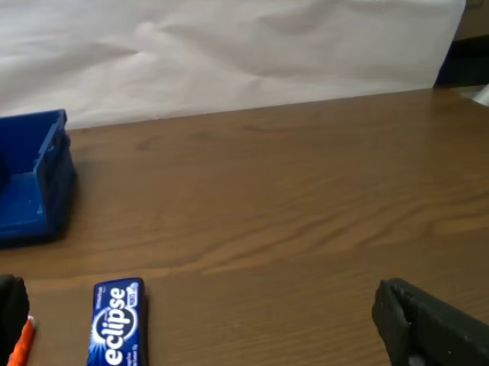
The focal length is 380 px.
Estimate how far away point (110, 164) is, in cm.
50.3
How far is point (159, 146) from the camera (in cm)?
53.7
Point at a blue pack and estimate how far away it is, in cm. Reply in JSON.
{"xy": [118, 344], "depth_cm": 24.8}
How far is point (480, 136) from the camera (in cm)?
50.5
